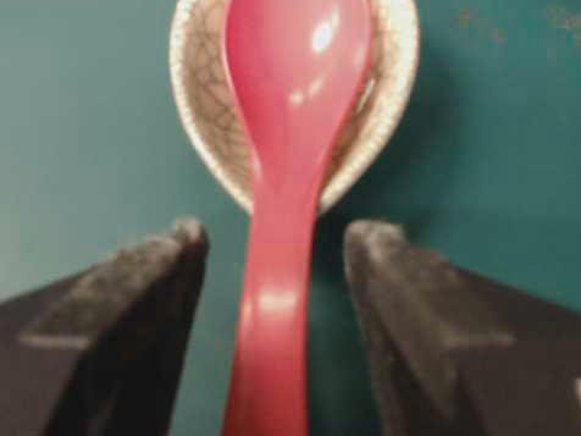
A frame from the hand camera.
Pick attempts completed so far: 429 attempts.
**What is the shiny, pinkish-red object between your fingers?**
A spoon.

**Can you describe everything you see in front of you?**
A glossy pinkish-red spoon rests on a small cream-coloured ceramic piece with a crackled surface. Both are on a dark teal surface, and the spoon's narrow end extends down between my two blurry, dark gripper fingers.

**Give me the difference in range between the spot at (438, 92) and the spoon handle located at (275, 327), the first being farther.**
5.9 cm

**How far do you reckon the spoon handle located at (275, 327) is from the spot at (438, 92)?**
9.4 cm

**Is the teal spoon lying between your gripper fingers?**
No, the spoon between my fingers is pinkish-red, not teal.

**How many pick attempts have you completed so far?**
I have completed 429 pick attempts so far.

